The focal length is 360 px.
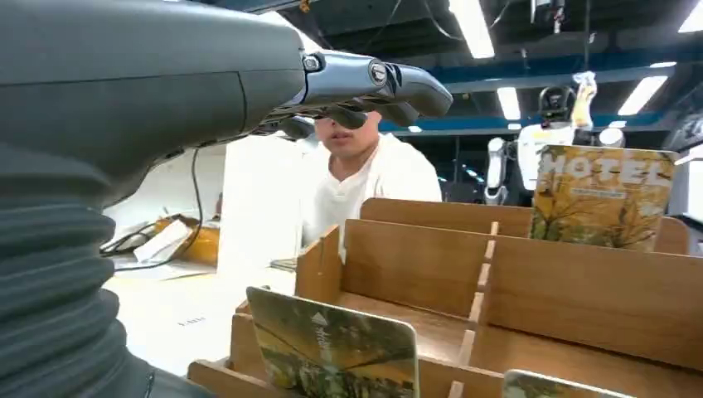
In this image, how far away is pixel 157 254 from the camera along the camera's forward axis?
626mm

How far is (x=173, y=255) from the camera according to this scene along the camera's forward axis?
0.648m

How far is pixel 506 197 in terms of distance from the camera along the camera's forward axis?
6.945 ft

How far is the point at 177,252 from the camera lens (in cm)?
64.9

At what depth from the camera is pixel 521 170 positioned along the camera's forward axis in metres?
1.905

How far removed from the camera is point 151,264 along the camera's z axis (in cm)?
60.5

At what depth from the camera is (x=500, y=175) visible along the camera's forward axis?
6.916 feet

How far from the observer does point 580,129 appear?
1788 mm
